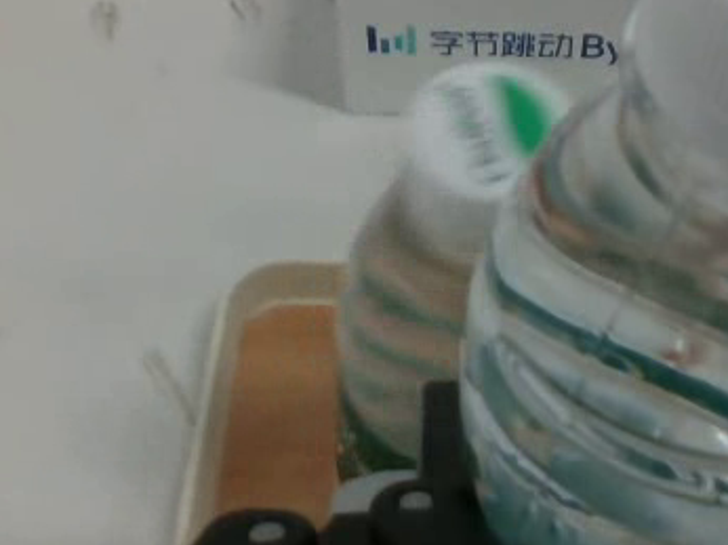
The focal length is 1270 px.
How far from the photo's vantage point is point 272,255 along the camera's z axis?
453mm

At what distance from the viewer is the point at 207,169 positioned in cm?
47.8

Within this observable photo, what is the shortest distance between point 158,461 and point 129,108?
0.155 meters

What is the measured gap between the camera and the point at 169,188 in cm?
47.4

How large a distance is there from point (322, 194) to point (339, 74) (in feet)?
0.198

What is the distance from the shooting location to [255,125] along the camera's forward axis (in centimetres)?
48.9

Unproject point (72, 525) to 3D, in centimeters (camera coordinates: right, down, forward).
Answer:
(-8.9, 7.8, 39.5)

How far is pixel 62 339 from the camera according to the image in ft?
1.433

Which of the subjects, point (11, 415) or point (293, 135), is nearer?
point (11, 415)

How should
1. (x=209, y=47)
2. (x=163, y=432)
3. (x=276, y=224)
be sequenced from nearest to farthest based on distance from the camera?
(x=163, y=432)
(x=276, y=224)
(x=209, y=47)

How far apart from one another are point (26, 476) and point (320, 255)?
12.3cm

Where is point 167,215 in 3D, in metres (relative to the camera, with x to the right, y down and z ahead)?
(-0.071, -0.021, 0.466)

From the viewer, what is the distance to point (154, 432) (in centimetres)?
41.3

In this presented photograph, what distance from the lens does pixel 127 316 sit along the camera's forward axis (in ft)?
1.446

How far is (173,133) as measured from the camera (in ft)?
1.604

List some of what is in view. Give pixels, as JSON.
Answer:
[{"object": "held bottle", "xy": [714, 358]}]

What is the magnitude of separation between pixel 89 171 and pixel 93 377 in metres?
0.091

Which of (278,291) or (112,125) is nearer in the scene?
(278,291)
